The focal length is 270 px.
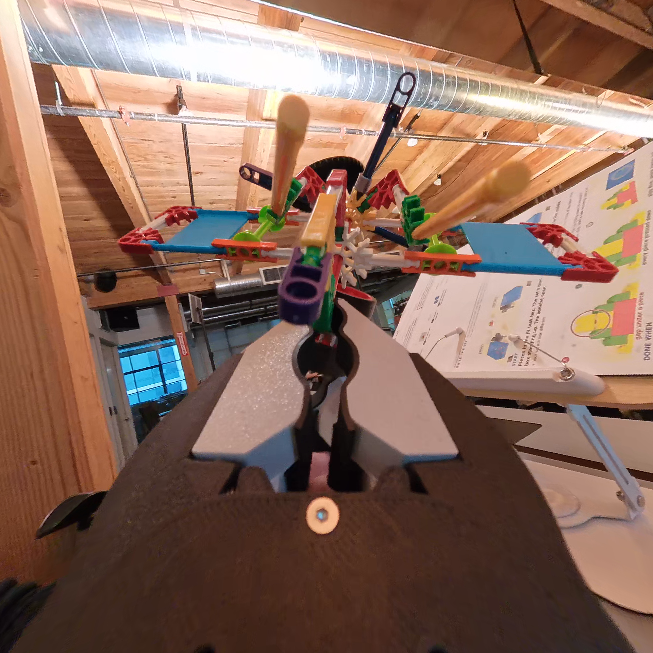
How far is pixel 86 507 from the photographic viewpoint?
1.708 feet

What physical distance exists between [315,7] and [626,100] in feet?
12.965

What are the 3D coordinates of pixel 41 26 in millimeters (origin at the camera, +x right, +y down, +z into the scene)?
(-1137, -1200, 1094)

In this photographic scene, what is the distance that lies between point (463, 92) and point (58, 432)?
2946 mm

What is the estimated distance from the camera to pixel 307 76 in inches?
61.17

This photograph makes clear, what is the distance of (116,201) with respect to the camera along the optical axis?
321.9 centimetres

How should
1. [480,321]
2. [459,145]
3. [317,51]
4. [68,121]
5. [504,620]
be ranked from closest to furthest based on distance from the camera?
[504,620], [480,321], [317,51], [68,121], [459,145]

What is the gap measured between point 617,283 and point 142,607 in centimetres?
37.0

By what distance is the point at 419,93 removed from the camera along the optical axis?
1.907 meters

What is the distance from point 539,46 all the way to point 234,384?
399.7 centimetres

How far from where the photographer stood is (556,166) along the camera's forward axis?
4832 mm

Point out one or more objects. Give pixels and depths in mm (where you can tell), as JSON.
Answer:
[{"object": "purple connector", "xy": [304, 293], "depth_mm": 85}, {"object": "stand", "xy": [530, 383], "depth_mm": 256}, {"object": "green-and-red stem", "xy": [323, 318]}, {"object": "instruction sheet", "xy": [565, 286]}, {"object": "black gear", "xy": [335, 164]}]

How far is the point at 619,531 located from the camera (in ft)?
0.879

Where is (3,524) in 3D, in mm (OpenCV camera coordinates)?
(-624, 382, 529)

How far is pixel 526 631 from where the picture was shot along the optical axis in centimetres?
3.8

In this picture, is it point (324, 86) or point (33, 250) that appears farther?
point (324, 86)

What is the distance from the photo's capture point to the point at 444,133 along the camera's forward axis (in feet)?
11.429

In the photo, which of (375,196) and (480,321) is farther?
(480,321)
